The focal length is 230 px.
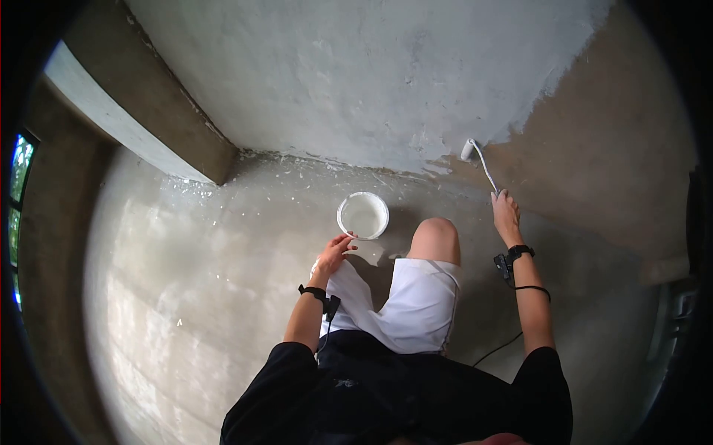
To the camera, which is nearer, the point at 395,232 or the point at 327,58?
the point at 327,58

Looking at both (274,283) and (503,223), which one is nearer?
(503,223)

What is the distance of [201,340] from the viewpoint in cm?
80.5

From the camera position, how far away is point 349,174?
1020 mm

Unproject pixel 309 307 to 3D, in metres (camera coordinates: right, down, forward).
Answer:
(-0.112, 0.196, 0.497)

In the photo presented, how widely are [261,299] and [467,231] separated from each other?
3.188 ft

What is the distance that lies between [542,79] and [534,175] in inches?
18.31

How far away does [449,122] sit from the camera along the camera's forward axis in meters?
0.584

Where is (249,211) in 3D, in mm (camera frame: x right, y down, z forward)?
(-507, -55, 982)

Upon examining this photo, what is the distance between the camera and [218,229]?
947 millimetres

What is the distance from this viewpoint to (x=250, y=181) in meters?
1.028

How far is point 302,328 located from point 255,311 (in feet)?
1.806

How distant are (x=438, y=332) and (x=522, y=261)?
0.263 m

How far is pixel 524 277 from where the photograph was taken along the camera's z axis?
0.411 meters

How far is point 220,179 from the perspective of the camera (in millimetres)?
1012

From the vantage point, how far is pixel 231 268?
0.908 meters

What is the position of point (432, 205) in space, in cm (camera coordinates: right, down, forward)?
(34.5, -8.2, 101.3)

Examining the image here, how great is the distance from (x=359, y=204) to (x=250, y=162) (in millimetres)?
636

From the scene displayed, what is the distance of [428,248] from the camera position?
0.455 m

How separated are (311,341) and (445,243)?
34.4 cm

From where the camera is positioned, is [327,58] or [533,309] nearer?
[533,309]

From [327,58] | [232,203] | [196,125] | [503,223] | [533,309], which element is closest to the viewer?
[533,309]

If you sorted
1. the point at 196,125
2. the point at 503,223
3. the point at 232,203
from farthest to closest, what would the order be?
1. the point at 232,203
2. the point at 196,125
3. the point at 503,223
